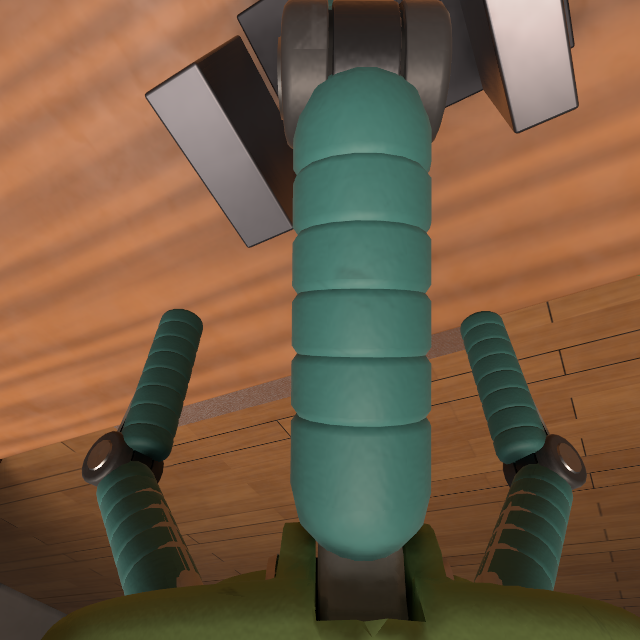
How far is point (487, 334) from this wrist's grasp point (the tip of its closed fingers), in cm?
5.4

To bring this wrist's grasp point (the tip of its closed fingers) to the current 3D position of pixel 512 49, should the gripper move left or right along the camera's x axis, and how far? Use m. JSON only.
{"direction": "right", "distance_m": 0.082}

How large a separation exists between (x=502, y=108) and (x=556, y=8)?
1.97 inches

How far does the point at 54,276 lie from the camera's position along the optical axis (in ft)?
1.69

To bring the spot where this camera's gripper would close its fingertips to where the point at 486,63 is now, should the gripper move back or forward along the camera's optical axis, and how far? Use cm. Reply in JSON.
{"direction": "forward", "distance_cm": 10.9}

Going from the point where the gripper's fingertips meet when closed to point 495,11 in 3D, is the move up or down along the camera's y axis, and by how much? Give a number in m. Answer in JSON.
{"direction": "up", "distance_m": 0.113}

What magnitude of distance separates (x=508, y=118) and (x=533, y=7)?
0.157 ft

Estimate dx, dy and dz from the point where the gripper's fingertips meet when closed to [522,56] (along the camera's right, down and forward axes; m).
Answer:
(0.087, -0.100, 0.072)

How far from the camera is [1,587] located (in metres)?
3.97

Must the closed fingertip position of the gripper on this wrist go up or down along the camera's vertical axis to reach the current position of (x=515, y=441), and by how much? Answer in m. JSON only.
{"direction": "down", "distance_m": 0.051}

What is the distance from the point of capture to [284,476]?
234.5cm

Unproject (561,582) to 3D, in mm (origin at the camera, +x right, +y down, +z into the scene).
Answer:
(1526, 1658, 2816)

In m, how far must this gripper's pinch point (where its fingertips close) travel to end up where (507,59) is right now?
0.15

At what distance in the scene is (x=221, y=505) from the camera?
8.602 feet

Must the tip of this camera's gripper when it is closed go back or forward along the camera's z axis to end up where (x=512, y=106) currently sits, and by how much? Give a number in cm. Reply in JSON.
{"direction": "forward", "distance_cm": 8.5}

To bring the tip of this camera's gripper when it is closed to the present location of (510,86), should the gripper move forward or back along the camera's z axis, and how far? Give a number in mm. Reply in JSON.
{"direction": "forward", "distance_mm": 80}

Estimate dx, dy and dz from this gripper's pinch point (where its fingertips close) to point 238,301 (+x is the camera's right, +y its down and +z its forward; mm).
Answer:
(-98, -2, 382)

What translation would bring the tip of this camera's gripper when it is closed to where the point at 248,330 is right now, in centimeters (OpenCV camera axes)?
(-9.1, 3.2, 40.9)

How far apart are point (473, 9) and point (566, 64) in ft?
0.18

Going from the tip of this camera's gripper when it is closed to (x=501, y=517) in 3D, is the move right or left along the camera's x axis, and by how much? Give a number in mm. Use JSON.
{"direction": "right", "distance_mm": 38}
